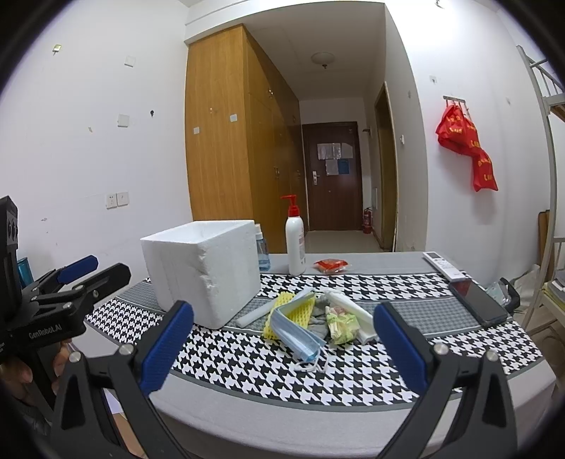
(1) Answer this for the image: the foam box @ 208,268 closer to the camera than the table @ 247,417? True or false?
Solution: False
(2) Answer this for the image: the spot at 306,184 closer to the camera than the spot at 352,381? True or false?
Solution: False
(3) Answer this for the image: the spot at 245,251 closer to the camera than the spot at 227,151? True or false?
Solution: True
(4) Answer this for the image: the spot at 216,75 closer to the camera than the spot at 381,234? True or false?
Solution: True
